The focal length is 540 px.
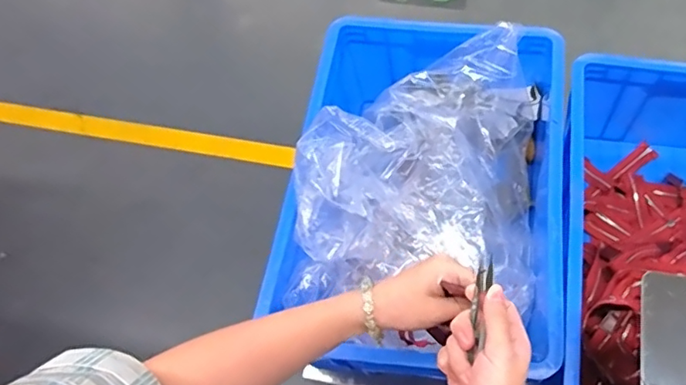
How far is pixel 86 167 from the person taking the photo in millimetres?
1761

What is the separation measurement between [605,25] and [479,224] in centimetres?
126.8

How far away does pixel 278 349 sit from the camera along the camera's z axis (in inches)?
18.68

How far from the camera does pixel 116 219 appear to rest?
169.2cm

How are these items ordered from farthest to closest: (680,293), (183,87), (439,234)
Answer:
(183,87) > (439,234) > (680,293)

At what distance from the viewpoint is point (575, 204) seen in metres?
0.66

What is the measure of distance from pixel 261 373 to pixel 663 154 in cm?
76.6

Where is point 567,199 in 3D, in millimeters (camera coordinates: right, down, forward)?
(296, 9, 672)

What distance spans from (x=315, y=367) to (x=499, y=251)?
1.085 feet

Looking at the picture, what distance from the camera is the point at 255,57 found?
2147 millimetres

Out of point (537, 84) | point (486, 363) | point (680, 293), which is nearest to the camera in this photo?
point (486, 363)

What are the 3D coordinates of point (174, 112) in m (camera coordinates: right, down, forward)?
(-0.607, -0.302, 2.189)

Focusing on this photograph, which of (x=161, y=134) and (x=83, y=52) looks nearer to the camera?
(x=161, y=134)

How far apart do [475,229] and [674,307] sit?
379 mm

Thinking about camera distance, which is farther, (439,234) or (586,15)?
(586,15)

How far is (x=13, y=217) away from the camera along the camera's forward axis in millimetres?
1743

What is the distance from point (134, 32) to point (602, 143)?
72.59 inches

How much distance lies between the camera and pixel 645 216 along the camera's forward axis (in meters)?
0.81

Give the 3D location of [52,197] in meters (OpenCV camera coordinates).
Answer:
(-0.811, 0.016, 1.744)

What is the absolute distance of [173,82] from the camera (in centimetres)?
220.3

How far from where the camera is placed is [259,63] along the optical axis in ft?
7.03

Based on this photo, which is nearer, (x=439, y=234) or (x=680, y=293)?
(x=680, y=293)

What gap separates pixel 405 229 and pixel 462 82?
0.28 meters
